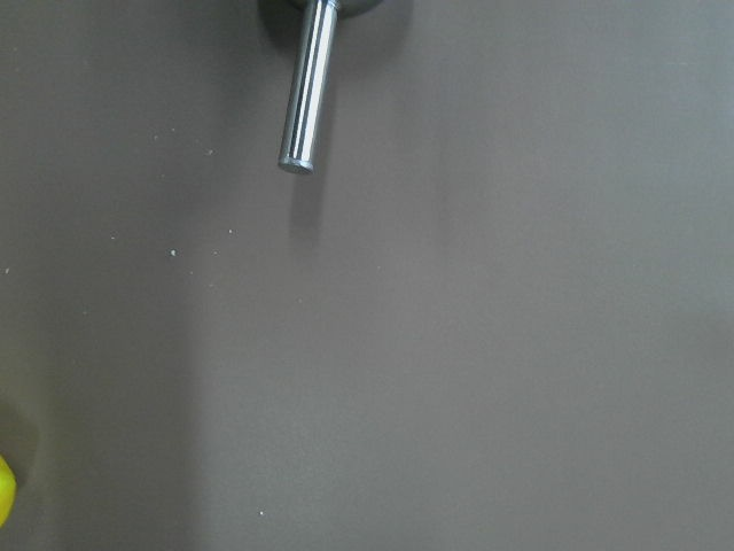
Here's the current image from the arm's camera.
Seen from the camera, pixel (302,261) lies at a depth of 13 inches.
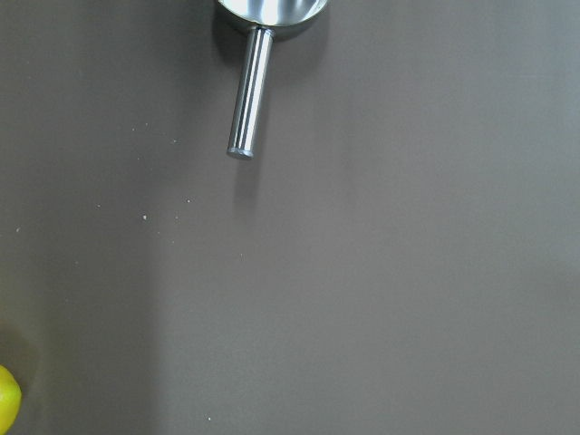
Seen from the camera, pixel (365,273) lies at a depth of 14 inches.
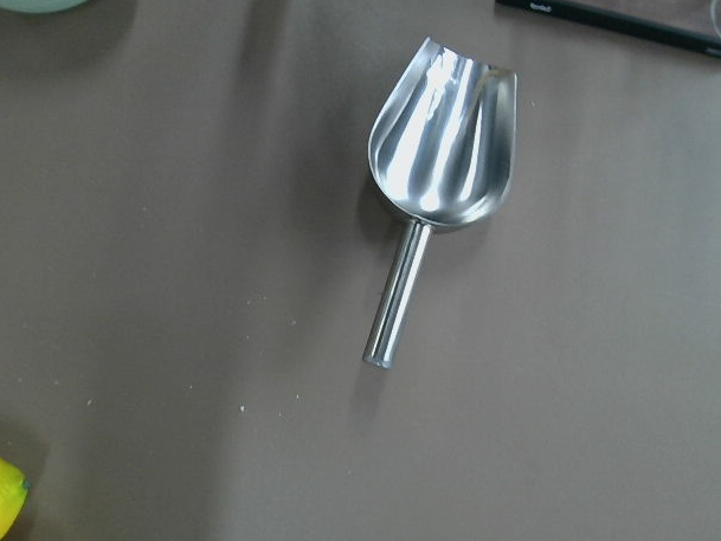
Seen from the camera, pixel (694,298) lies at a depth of 16 inches.
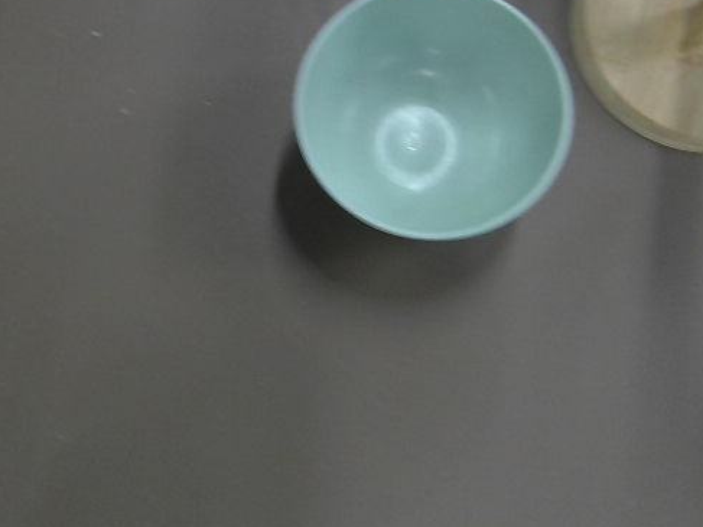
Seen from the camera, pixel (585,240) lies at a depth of 15 inches.
